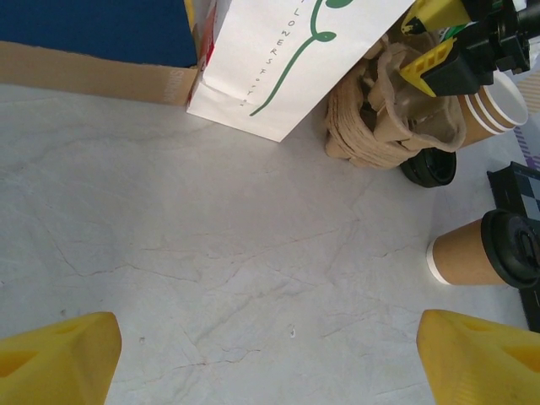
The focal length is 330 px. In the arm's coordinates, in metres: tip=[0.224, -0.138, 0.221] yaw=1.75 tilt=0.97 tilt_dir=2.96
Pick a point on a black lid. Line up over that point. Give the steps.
Black lid: at (510, 240)
Where the gripper would land: (146, 345)
Error right in the picture ≈ 0.336 m
Error up in the picture ≈ 0.101 m
Picture right, in the arm's axes = (cos(yaw), sin(yaw)) = (cos(1.75), sin(1.75)) = (-0.178, 0.984)
Picture up, in the arm's axes = (-sin(yaw), cos(yaw)) = (-0.984, -0.178)
Move = error right · picture right + error up · picture up = 0.336 · (-0.178, 0.984) + 0.101 · (-0.984, -0.178) = (-0.159, 0.313) m
Goal = tip + move = (0.224, -0.138) + (-0.159, 0.313) = (0.065, 0.175) m
Distance to move = √((-0.159)² + 0.313²) = 0.351 m
Lined up already (within 0.02 m)? 0.351 ≥ 0.02, so no
